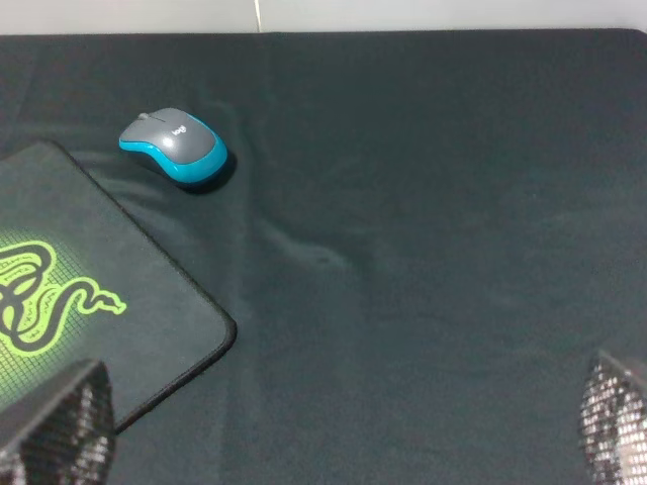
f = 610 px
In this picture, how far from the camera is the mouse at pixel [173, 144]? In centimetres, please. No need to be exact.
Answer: 46
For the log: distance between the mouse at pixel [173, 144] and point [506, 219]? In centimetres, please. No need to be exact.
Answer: 26
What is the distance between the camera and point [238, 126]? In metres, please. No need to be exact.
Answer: 0.54
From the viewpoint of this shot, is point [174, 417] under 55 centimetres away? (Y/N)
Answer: Y
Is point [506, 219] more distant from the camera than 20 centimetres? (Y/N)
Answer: Y
